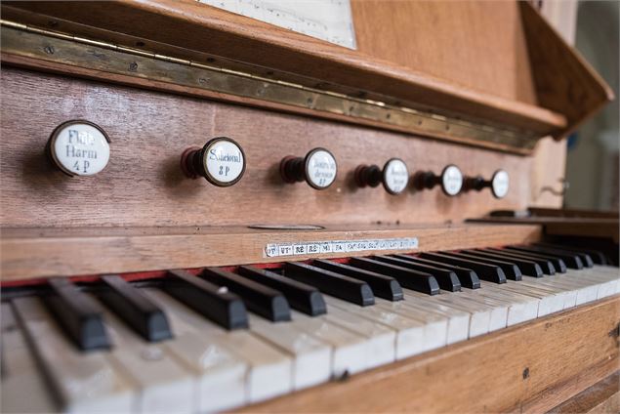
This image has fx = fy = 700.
- What distance is the black key at (289,290) from the camera at? I need it in inches.
- 20.7 inches.
- The black key at (289,290) width? I need it in inches.
- 0.5 inches.
- Estimate how far the white key at (236,344) lies from the paper label strip at (338,247) in the physical scene. I need it in inches.
- 9.8 inches.
- Say which is more distant from the camera: the white key at (236,344) or the paper label strip at (338,247).
- The paper label strip.
